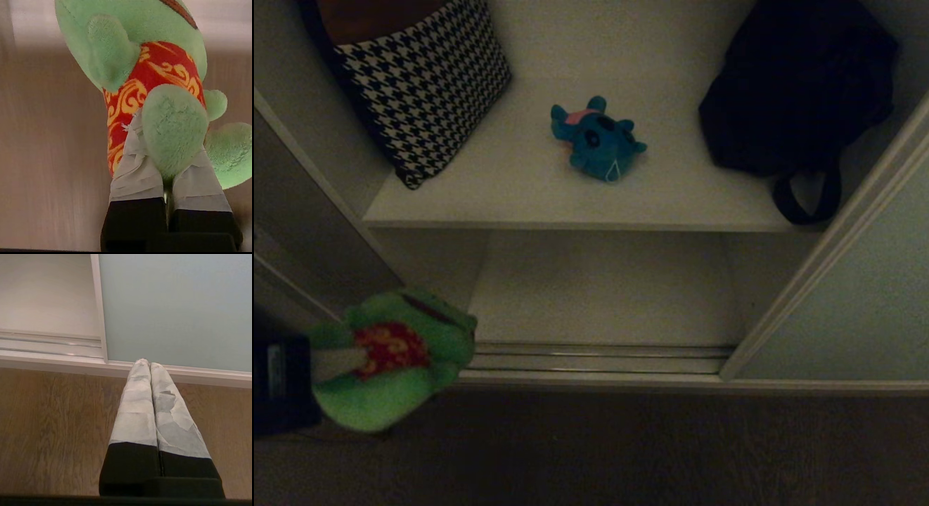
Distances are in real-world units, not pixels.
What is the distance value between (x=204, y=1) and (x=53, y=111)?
1.754ft

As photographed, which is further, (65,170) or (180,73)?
(65,170)

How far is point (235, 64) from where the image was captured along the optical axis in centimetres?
83.1

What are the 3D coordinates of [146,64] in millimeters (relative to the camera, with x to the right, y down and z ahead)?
(11, -32, 130)

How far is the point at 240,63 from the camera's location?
2.735ft

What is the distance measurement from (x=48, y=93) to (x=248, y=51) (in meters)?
0.654

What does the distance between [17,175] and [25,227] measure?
154mm

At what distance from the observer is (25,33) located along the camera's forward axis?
2.094ft

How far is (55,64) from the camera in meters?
0.710

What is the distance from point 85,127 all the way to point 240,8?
1.912 ft

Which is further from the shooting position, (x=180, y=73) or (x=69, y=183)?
(x=69, y=183)

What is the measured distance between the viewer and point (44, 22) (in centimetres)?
63.1

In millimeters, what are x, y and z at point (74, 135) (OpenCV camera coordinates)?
(-149, 27, 738)

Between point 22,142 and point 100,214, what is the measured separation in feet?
1.033

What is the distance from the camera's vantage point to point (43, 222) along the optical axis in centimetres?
73.6

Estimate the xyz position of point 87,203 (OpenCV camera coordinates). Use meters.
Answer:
(-0.114, 0.233, 0.762)

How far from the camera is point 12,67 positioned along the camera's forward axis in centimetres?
68.7

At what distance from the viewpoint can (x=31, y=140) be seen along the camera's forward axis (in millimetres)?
712

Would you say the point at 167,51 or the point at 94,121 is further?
the point at 94,121

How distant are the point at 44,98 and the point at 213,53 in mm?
544

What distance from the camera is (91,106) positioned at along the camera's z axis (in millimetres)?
742
